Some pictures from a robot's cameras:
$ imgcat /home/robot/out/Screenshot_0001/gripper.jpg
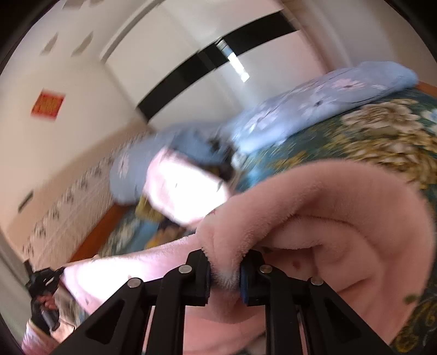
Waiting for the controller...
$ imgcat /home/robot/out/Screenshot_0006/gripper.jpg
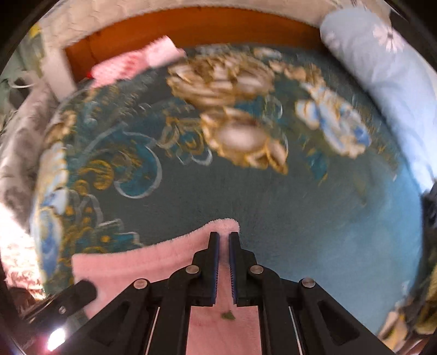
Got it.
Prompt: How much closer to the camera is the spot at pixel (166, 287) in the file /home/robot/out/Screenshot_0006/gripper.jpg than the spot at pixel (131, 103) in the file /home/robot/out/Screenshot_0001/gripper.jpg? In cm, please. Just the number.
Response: 168

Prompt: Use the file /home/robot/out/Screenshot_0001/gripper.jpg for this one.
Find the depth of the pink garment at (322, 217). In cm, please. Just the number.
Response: 10

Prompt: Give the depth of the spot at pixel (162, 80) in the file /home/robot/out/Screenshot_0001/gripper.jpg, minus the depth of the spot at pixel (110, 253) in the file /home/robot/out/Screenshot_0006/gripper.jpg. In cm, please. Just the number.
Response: 137

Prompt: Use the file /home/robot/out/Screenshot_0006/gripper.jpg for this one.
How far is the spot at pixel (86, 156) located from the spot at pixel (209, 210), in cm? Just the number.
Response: 23

